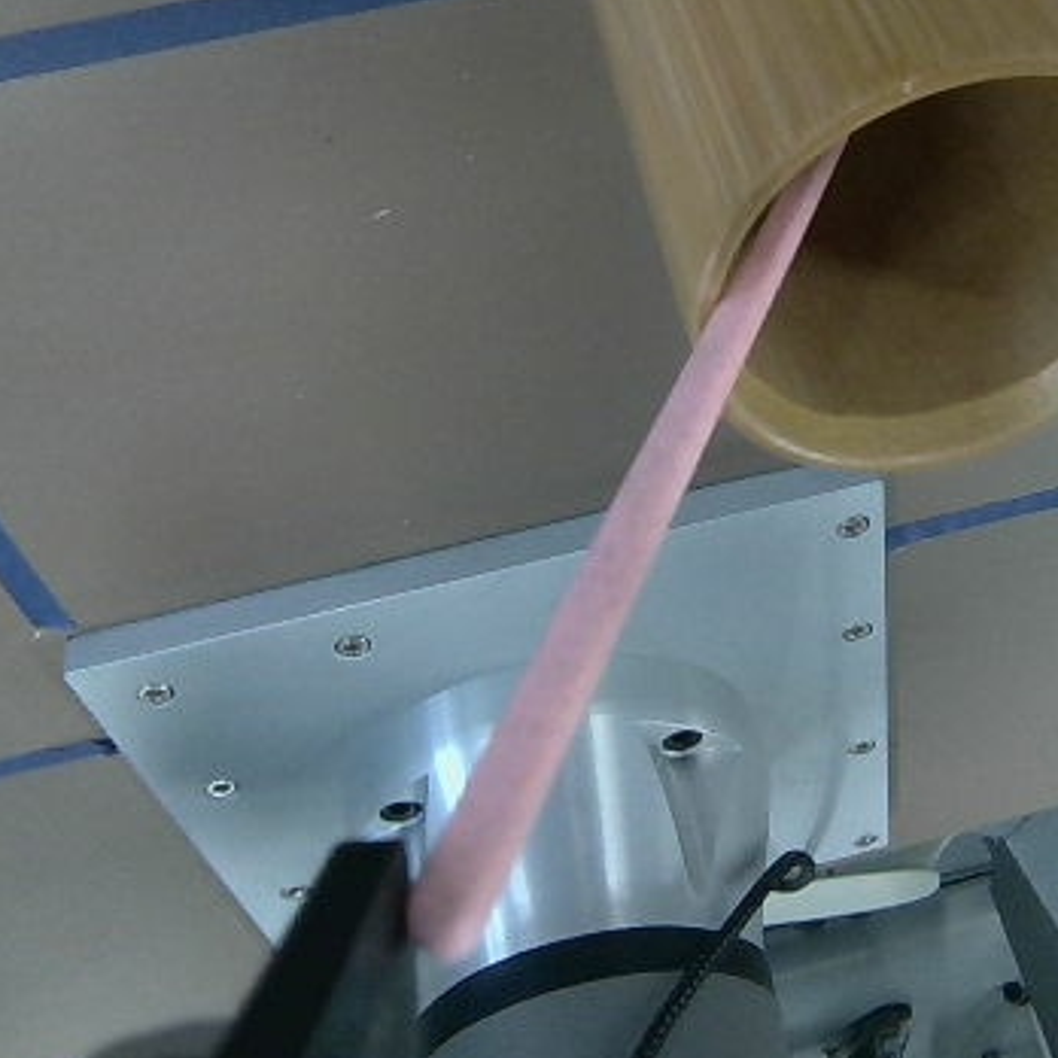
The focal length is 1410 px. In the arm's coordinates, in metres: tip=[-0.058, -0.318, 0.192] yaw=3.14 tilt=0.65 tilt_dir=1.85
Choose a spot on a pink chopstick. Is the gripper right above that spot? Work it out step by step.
Pink chopstick: pixel (460, 883)
Where the gripper would land: (575, 1)
Gap right in the image ≈ -0.039 m
Gap up in the image ≈ 0.017 m (measured parallel to the ground, though from here the point appears below the landing spot)
Image right, in the arm's axes = (cos(yaw), sin(yaw)) = (cos(3.14), sin(3.14)) = (-1.000, 0.002)
Image up, in the arm's axes = (-sin(yaw), cos(yaw)) = (-0.002, -1.000)
Move = gap right × image right + gap up × image up = -0.039 × (-1.000, 0.002) + 0.017 × (-0.002, -1.000) = (0.039, -0.017) m
New position = tip + move = (-0.058, -0.318) + (0.039, -0.017) = (-0.019, -0.335) m
Distance to move = √(0.039² + (-0.017)²) = 0.043 m
Lined up (within 0.02 m)? 0.043 ≥ 0.02, so no
